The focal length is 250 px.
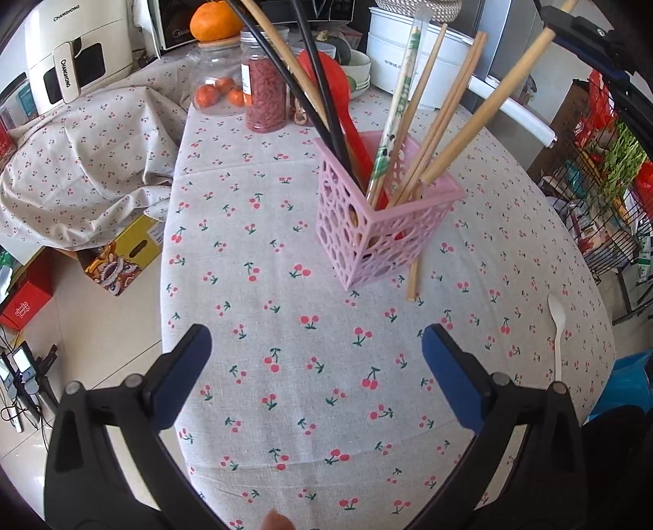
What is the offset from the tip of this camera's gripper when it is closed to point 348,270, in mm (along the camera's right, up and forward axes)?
(24, 24, 51)

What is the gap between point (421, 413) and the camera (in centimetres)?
15.4

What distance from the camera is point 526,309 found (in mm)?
200

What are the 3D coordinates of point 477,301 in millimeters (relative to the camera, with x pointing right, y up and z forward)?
(158, -45, 205)

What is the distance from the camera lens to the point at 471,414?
0.193 feet

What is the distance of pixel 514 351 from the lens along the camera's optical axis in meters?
0.177

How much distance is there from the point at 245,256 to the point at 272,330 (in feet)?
0.234

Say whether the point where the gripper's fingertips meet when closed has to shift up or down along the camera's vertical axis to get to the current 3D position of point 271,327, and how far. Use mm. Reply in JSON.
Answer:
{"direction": "down", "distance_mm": 21}

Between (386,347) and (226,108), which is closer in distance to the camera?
(386,347)

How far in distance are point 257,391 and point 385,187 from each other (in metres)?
0.175

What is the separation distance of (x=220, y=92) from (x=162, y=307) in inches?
12.74

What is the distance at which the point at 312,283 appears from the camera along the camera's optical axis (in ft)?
0.684

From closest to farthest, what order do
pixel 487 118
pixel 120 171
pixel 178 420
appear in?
pixel 487 118
pixel 178 420
pixel 120 171

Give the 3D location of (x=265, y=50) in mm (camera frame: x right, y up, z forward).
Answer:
(-30, 123, 111)

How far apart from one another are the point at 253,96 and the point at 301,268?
225 millimetres

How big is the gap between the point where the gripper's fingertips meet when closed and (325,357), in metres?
0.063

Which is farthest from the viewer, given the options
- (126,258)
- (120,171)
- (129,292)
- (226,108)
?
(129,292)

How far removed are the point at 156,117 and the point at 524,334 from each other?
0.632 metres

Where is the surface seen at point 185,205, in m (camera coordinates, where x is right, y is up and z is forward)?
(-0.138, 0.054, 0.238)

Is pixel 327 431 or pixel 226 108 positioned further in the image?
pixel 226 108

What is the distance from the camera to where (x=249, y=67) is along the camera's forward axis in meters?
0.226

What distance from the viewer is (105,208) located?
1.245ft

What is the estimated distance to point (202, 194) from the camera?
0.247m

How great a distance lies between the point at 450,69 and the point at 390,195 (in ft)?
1.186

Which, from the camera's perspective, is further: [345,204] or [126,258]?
[126,258]

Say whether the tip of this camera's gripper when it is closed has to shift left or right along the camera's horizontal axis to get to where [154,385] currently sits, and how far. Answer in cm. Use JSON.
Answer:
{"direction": "left", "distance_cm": 5.1}

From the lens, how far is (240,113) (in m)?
0.334
